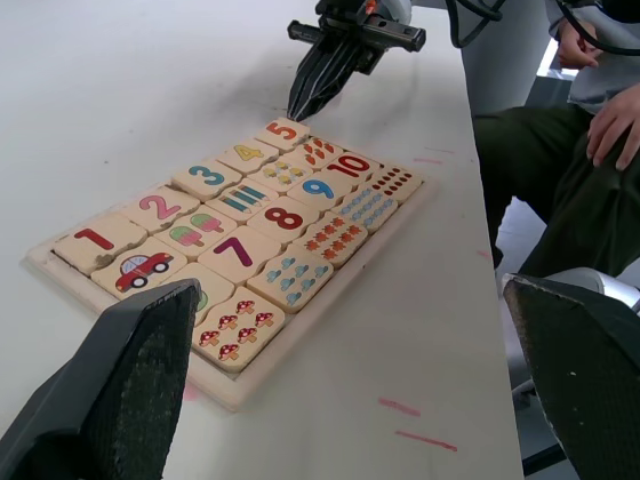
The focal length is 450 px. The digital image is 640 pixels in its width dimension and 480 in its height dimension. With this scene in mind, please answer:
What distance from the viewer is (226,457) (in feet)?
0.489

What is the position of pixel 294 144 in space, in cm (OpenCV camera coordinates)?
(-1.8, -6.6, 31.3)

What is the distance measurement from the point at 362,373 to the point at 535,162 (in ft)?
2.865

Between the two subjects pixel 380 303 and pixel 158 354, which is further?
pixel 380 303

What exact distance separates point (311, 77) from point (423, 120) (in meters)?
0.101

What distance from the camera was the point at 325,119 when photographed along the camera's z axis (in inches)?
14.04

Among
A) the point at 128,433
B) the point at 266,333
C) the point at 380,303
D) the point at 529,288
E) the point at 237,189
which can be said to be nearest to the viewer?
the point at 128,433

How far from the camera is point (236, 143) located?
0.310 m

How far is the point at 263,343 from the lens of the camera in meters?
0.183

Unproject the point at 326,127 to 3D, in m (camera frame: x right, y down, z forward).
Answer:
(0.005, -0.086, 0.347)

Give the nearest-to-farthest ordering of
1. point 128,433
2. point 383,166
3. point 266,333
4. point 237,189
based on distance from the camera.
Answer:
point 128,433
point 266,333
point 237,189
point 383,166

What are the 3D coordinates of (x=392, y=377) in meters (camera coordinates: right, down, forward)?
(0.029, 0.056, 0.182)

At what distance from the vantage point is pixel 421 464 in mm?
156

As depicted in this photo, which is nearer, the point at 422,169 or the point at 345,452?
the point at 345,452

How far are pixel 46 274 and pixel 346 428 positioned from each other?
5.76 inches

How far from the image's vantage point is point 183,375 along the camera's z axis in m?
0.089

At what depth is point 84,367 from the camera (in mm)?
60

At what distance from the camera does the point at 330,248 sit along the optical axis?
0.233 meters

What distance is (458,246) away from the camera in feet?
0.834

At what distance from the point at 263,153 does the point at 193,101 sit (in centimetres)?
9.9

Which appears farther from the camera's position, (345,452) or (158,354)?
(345,452)

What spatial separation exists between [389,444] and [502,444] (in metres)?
0.043

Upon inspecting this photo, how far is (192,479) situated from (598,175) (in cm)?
84.1
